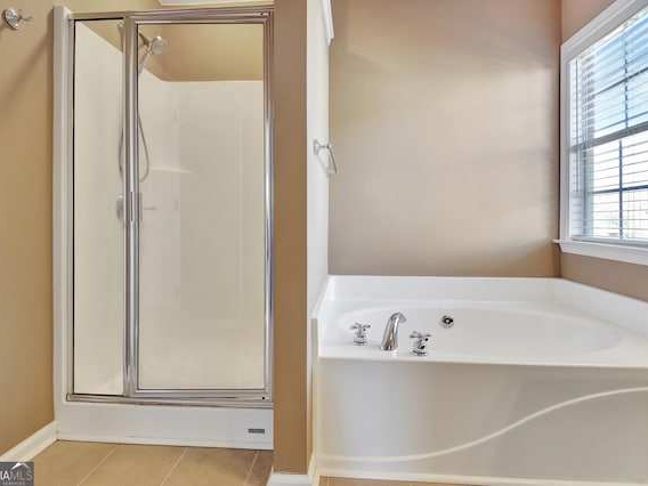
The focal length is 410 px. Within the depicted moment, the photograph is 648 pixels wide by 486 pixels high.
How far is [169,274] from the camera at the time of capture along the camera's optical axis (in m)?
2.10

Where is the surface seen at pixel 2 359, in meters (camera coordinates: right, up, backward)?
(-1.28, -0.47, -1.65)

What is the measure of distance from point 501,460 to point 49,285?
204 cm

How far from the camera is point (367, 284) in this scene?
263 centimetres

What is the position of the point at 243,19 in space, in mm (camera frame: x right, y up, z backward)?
(-366, 1015, -1883)

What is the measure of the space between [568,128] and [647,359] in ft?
4.78

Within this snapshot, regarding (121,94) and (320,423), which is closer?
(320,423)

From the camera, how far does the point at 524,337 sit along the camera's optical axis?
2.31 metres

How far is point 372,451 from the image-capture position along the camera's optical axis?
5.27ft

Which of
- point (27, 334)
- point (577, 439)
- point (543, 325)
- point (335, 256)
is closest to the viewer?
point (577, 439)

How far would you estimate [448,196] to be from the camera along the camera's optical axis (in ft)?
8.50

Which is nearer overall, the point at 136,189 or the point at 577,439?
the point at 577,439

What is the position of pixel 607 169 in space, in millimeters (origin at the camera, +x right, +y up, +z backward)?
(1499, 389, -2175)

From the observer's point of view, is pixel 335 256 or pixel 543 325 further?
pixel 335 256

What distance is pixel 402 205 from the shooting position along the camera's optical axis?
262 cm

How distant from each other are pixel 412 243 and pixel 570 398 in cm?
131

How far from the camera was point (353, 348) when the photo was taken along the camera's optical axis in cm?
170

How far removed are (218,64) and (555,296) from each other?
7.61 ft

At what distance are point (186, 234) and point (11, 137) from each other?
0.81 meters

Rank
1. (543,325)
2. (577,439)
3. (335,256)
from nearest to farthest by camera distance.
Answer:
(577,439) < (543,325) < (335,256)

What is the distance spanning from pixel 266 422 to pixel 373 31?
92.1 inches

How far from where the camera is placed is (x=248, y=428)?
6.05 ft

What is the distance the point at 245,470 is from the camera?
5.48 feet
